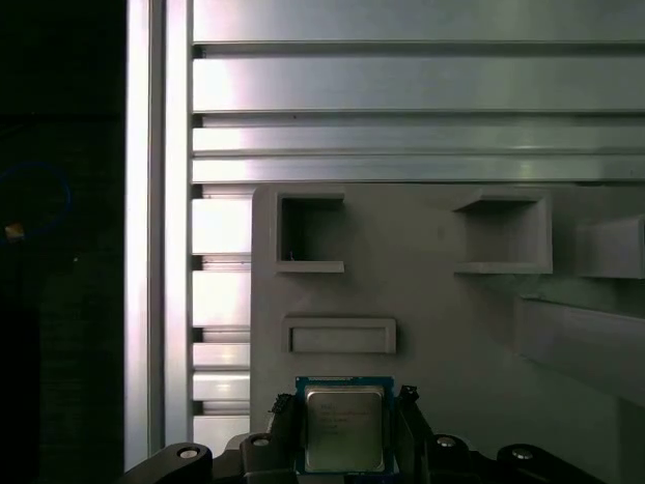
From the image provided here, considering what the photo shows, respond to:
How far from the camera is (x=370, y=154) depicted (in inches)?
9.18

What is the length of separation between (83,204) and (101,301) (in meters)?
0.263

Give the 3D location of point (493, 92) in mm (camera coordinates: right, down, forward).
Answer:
(97, -85, 234)

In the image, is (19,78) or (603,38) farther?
(19,78)

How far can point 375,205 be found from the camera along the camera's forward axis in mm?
224

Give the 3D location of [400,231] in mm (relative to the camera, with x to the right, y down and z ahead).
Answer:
(42, -6, 223)

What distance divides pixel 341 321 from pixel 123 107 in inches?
44.15

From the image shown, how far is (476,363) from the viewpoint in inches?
8.65

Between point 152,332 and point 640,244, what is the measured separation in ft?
0.811

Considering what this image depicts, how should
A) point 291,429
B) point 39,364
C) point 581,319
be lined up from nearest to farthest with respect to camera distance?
point 291,429 → point 581,319 → point 39,364

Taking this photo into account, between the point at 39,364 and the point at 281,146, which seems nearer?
the point at 281,146

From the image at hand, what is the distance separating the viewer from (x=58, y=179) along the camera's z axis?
3.602ft

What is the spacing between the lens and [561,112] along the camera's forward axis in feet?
0.766

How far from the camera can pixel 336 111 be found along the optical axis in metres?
0.233

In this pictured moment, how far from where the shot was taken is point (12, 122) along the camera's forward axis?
3.623 feet

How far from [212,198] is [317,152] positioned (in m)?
0.065

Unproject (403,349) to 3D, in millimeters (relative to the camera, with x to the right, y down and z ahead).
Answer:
(44, 58, 220)

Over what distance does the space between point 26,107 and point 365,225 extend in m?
1.266

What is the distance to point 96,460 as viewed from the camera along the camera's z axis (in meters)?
1.051

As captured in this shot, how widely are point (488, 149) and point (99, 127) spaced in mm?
1145

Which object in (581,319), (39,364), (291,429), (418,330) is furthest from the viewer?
(39,364)

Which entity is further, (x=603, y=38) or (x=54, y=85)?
(x=54, y=85)

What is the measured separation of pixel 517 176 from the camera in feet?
0.760
